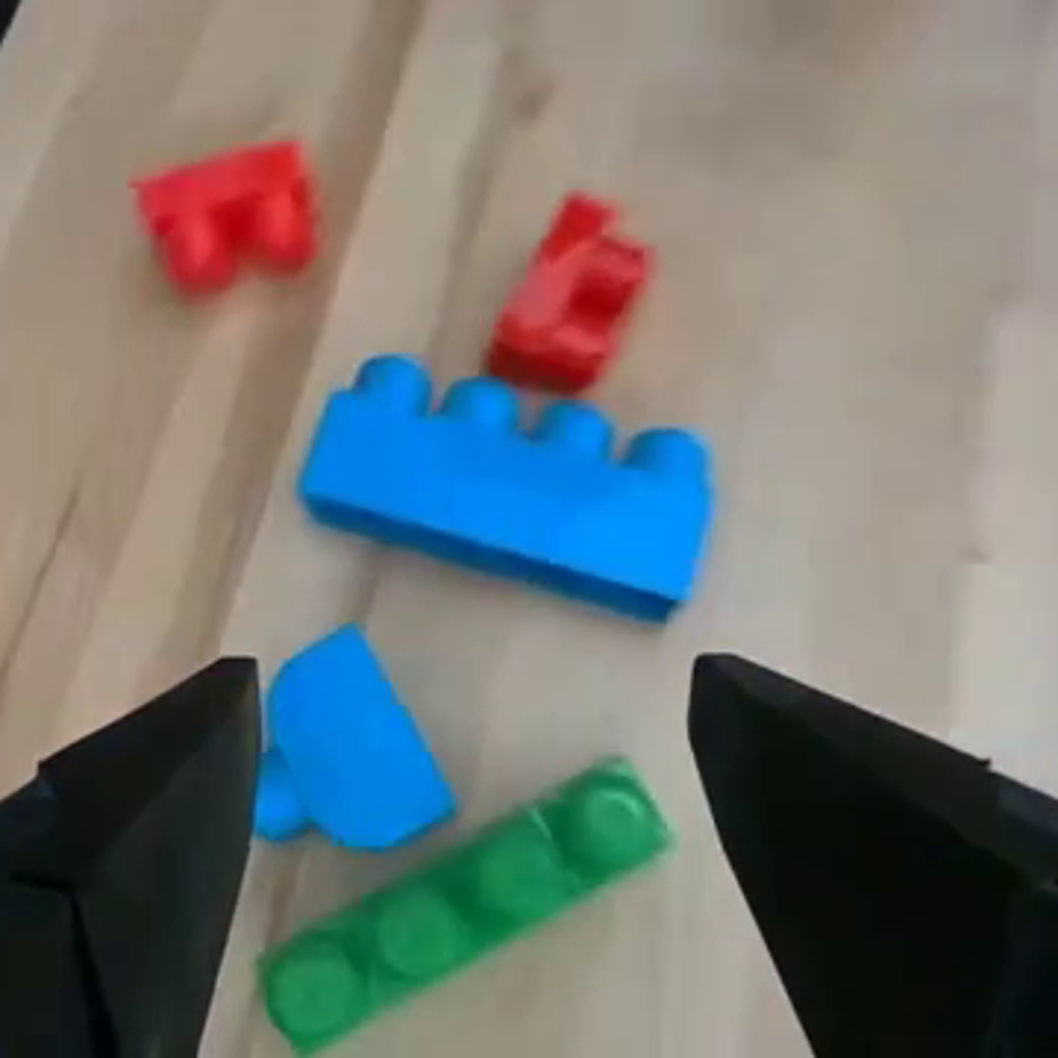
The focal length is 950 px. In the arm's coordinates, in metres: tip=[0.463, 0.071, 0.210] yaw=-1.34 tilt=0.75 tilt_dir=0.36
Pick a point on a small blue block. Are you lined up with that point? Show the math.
Small blue block: at (348, 747)
Going straight down, the gripper lands at: (506, 821)
Gap right in the picture ≈ -0.046 m
Gap up in the picture ≈ 0.021 m
Picture right, in the arm's axes = (cos(yaw), sin(yaw)) = (cos(-1.34), sin(-1.34)) = (0.229, -0.973)
Picture up, in the arm's axes = (-sin(yaw), cos(yaw)) = (0.973, 0.229)
Move = gap right × picture right + gap up × picture up = -0.046 × (0.229, -0.973) + 0.021 × (0.973, 0.229) = (0.010, 0.050) m
Target = tip + move = (0.463, 0.071) + (0.010, 0.050) = (0.473, 0.121) m
Length of the move = √(0.010² + 0.050²) = 0.051 m
Lined up (within 0.02 m)? 0.051 ≥ 0.02, so no
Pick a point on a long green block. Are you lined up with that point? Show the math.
Long green block: at (456, 903)
Going straight down, the gripper lands at: (506, 821)
Gap right in the picture ≈ -0.014 m
Gap up in the picture ≈ -0.022 m
Picture right, in the arm's axes = (cos(yaw), sin(yaw)) = (cos(-1.34), sin(-1.34)) = (0.229, -0.973)
Picture up, in the arm's axes = (-sin(yaw), cos(yaw)) = (0.973, 0.229)
Move = gap right × picture right + gap up × picture up = -0.014 × (0.229, -0.973) + (-0.022) × (0.973, 0.229) = (-0.025, 0.009) m
Target = tip + move = (0.463, 0.071) + (-0.025, 0.009) = (0.438, 0.080) m
Length of the move = √((-0.025)² + 0.009²) = 0.027 m
Lined up (within 0.02 m)? 0.027 ≥ 0.02, so no
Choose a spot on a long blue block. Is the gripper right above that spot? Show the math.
Long blue block: at (509, 489)
Going straight down, the gripper lands at: (506, 821)
Gap right in the picture ≈ 0.005 m
Gap up in the picture ≈ 0.100 m
Picture right, in the arm's axes = (cos(yaw), sin(yaw)) = (cos(-1.34), sin(-1.34)) = (0.229, -0.973)
Picture up, in the arm's axes = (-sin(yaw), cos(yaw)) = (0.973, 0.229)
Move = gap right × picture right + gap up × picture up = 0.005 × (0.229, -0.973) + 0.100 × (0.973, 0.229) = (0.098, 0.018) m
Target = tip + move = (0.463, 0.071) + (0.098, 0.018) = (0.561, 0.089) m
Length of the move = √(0.098² + 0.018²) = 0.100 m
Lined up (within 0.02 m)? 0.100 ≥ 0.02, so no
